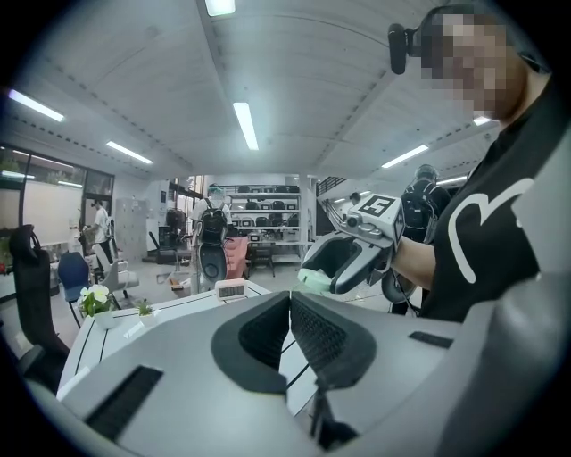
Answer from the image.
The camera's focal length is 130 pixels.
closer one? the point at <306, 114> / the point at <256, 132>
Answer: point at <306, 114>
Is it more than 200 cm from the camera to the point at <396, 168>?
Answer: yes
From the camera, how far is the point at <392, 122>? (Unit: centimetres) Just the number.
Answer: 165
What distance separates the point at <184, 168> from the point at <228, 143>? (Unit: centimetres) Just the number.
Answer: 172
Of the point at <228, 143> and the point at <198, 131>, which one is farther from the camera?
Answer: point at <228, 143>
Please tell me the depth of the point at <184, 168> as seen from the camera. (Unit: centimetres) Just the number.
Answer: 308
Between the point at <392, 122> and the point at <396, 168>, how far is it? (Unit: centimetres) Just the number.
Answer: 219
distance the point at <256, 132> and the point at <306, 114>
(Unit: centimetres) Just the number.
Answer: 102
